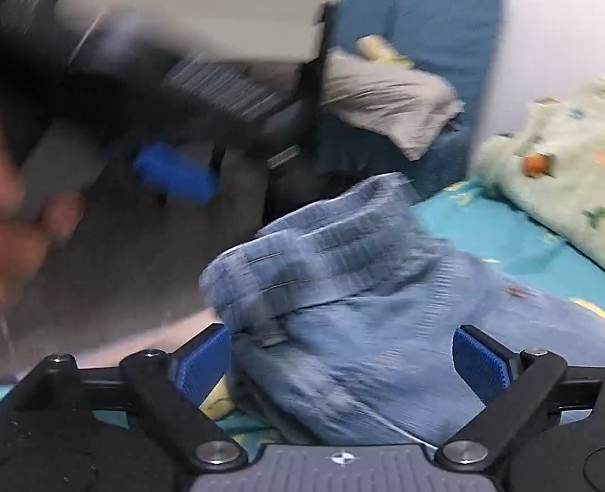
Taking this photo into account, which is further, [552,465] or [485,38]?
[485,38]

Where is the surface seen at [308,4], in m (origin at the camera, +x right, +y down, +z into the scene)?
(0.003, -0.428, 0.669)

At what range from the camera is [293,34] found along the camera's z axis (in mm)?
693

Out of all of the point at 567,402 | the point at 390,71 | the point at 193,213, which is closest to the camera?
the point at 567,402

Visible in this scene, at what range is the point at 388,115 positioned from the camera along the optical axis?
0.85 m

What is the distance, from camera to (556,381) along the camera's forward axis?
73mm

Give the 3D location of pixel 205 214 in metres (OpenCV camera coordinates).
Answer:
(-0.309, -0.097, 1.318)

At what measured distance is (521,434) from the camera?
60 millimetres

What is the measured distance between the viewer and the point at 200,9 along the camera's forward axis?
564 mm

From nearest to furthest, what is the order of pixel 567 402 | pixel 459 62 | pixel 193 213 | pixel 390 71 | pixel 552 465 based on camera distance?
1. pixel 552 465
2. pixel 567 402
3. pixel 390 71
4. pixel 459 62
5. pixel 193 213

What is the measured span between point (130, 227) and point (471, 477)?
4.281ft

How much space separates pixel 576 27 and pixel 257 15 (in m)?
0.72

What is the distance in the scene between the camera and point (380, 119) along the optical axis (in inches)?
33.71

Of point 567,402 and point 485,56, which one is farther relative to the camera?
point 485,56

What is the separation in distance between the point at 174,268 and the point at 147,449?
1050 millimetres

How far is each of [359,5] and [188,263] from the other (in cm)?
89.5

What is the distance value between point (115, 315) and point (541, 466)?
3.152 ft

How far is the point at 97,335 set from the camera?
2.697 ft

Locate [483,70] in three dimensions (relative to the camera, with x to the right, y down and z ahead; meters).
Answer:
(0.449, -0.441, 0.931)

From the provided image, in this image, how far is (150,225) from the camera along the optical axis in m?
1.25

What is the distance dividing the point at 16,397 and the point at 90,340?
0.86 metres

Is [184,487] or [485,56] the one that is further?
[485,56]

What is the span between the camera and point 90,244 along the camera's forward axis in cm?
113.0
